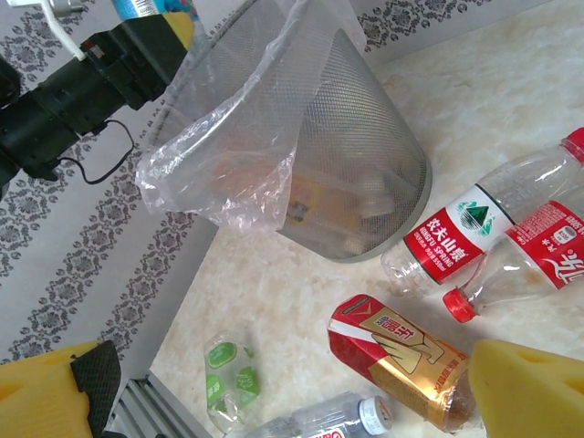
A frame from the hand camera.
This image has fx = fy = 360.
To end up at the bottle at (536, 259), should the white cap at (376, 419) be nudged left or right? -> right
If the gripper were moved 9 centimeters forward, would its fingertips stop short of the white cap at (376, 419)? Answer yes or no. -> Yes
Which vertical direction in the image should the gripper move in to avoid contact with the white cap at (376, 419)? -> up
